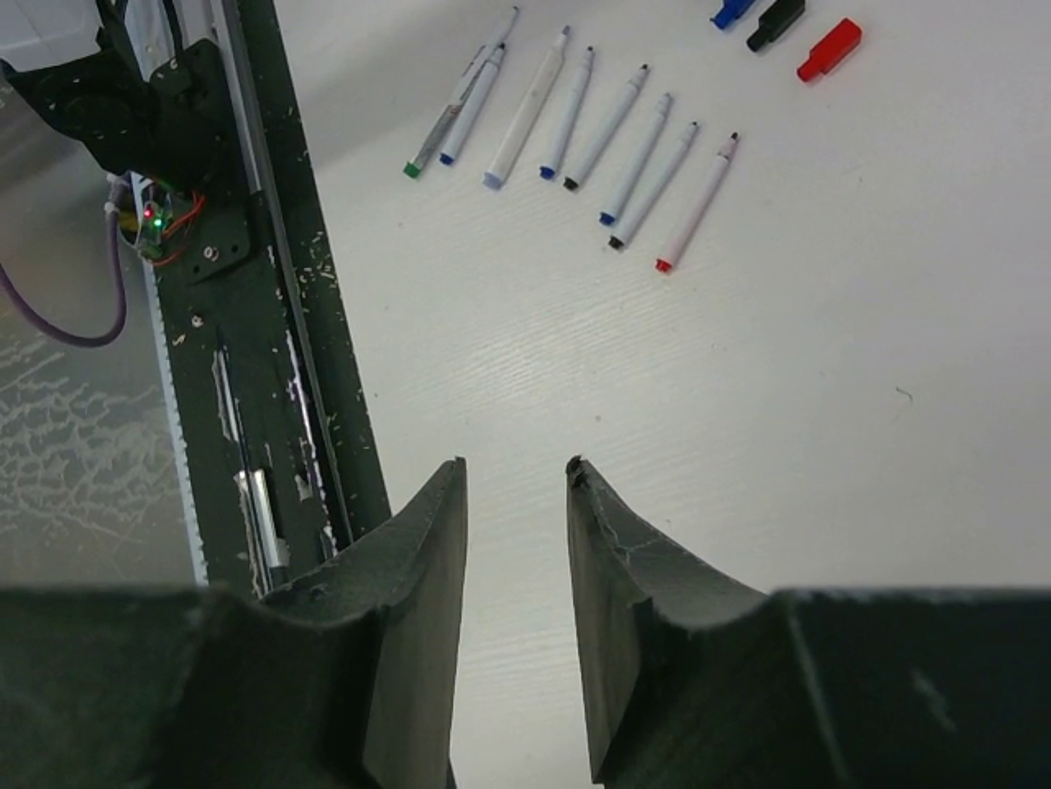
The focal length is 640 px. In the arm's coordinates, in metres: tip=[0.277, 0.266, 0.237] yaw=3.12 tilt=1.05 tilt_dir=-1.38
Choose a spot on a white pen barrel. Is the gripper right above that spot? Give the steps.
White pen barrel: pixel (659, 119)
Where the gripper would land: (659, 471)
Offset right in the image ≈ 0.007 m
Offset up in the image ≈ 0.205 m
Image right, in the arm's axes = (cos(yaw), sin(yaw)) = (cos(3.12), sin(3.12)) = (-1.000, 0.022)
Image up, in the arm's axes = (-sin(yaw), cos(yaw)) = (-0.022, -1.000)
Move = offset right × image right + offset up × image up = 0.007 × (-1.000, 0.022) + 0.205 × (-0.022, -1.000) = (-0.012, -0.205) m
New position = tip + move = (0.277, 0.266) + (-0.012, -0.205) = (0.265, 0.061) m
Distance to move = √((-0.012)² + (-0.205)²) = 0.205 m
Lined up (within 0.02 m)? 0.205 ≥ 0.02, so no
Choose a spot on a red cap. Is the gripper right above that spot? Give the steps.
Red cap: pixel (841, 41)
Where the gripper would land: (659, 471)
Offset right in the image ≈ 0.105 m
Offset up in the image ≈ 0.227 m
Image right, in the arm's axes = (cos(yaw), sin(yaw)) = (cos(3.12), sin(3.12)) = (-1.000, 0.022)
Image up, in the arm's axes = (-sin(yaw), cos(yaw)) = (-0.022, -1.000)
Move = offset right × image right + offset up × image up = 0.105 × (-1.000, 0.022) + 0.227 × (-0.022, -1.000) = (-0.110, -0.225) m
New position = tip + move = (0.277, 0.266) + (-0.110, -0.225) = (0.167, 0.041) m
Distance to move = √((-0.110)² + (-0.225)²) = 0.250 m
Lined up (within 0.02 m)? 0.250 ≥ 0.02, so no
